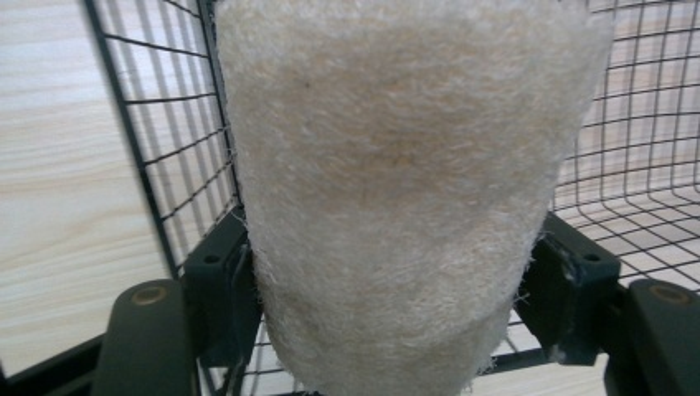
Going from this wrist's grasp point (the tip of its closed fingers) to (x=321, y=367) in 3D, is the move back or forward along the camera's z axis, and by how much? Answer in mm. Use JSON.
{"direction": "back", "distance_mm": 40}

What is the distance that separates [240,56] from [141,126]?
12.7cm

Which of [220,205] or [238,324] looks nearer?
[238,324]

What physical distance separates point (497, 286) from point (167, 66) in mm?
147

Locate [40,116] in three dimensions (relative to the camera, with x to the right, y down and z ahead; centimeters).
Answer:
(-12.7, -3.4, 14.6)

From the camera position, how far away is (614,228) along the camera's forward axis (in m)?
0.192

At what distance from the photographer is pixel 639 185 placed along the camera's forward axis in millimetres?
186

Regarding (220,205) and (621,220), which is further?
(621,220)

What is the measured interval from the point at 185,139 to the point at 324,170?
12.6 cm

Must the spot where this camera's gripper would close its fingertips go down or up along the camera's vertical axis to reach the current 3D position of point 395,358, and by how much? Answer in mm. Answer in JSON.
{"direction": "down", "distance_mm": 23}

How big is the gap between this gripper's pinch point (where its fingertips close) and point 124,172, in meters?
0.118

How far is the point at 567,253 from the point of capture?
0.072m

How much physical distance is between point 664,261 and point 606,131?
3.56 inches

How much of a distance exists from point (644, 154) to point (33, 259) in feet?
0.985

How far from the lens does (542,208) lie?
61 mm

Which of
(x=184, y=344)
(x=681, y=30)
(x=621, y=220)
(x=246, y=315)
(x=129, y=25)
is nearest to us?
(x=184, y=344)

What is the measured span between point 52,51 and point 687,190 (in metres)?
0.306

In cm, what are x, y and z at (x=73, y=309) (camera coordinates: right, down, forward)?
(-13.4, 5.4, 17.2)

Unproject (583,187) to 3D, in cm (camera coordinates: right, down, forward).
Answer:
(12.0, -0.6, 18.3)

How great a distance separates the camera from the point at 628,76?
17.0cm

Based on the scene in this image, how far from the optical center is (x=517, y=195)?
5.6 cm

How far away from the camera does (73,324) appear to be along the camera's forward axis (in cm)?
17.4

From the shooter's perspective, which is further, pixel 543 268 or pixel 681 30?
pixel 681 30

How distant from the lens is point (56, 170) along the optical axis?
0.501 ft

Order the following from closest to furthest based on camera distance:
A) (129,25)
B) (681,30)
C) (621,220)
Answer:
(129,25)
(681,30)
(621,220)

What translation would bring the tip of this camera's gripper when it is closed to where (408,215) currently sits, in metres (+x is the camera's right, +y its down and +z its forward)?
(-0.001, -0.005, -0.060)

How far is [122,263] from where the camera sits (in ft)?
0.551
